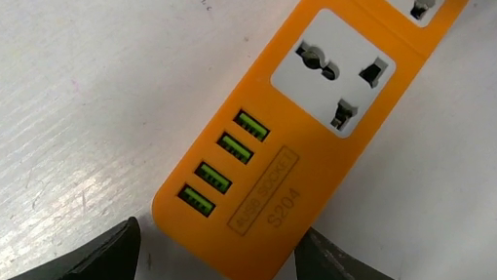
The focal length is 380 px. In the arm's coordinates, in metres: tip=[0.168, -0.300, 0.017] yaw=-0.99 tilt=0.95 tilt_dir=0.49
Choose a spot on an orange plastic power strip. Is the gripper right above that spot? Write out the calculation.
Orange plastic power strip: pixel (255, 179)
Going straight down, the gripper lands at: (216, 231)
Gap right in the picture ≈ 0.011 m
Gap up in the picture ≈ 0.019 m
Picture right, in the arm's axes = (cos(yaw), sin(yaw)) = (cos(-0.99), sin(-0.99)) = (0.549, -0.836)
Picture up, in the arm's axes = (-sin(yaw), cos(yaw)) = (0.836, 0.549)
Move = gap right × picture right + gap up × picture up = 0.011 × (0.549, -0.836) + 0.019 × (0.836, 0.549) = (0.022, 0.001) m
New position = tip + move = (0.168, -0.300) + (0.022, 0.001) = (0.190, -0.299) m
Distance to move = √(0.022² + 0.001²) = 0.022 m
Lined up (within 0.02 m)? 0.022 ≥ 0.02, so no
